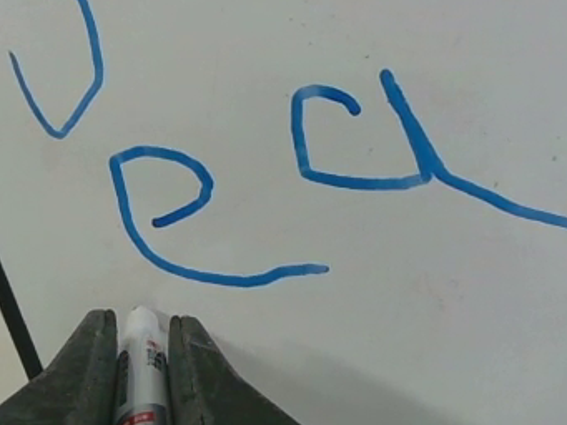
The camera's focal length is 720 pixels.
[INFO] the spot at (185, 233) depth value: 18cm
[INFO] depth at the spot at (456, 327): 17cm
[INFO] the spot at (256, 241) distance to camera: 17cm
[INFO] distance between the spot at (256, 241) and the spot at (534, 77): 7cm
[INFO] the spot at (185, 188) depth: 17cm
[INFO] point-to-point distance the spot at (9, 19)–the spot at (456, 327): 13cm
[INFO] depth at the spot at (266, 214): 17cm
[INFO] measured depth of the spot at (9, 19): 17cm
